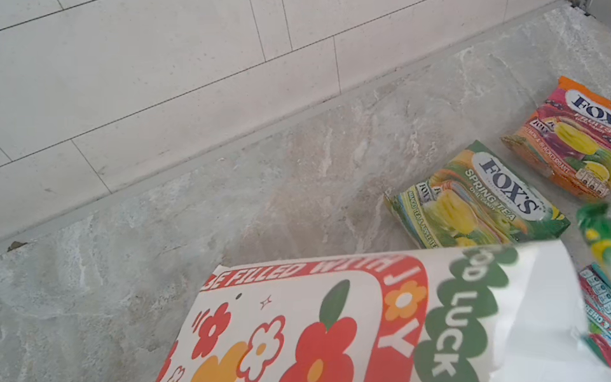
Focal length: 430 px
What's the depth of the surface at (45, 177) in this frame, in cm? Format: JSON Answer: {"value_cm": 53.4}
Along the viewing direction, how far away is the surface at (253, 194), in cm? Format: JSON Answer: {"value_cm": 51.6}
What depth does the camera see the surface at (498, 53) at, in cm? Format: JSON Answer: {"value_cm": 60.4}
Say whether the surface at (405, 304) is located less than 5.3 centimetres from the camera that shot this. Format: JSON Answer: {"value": false}
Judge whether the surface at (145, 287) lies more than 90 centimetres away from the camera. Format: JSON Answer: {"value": false}
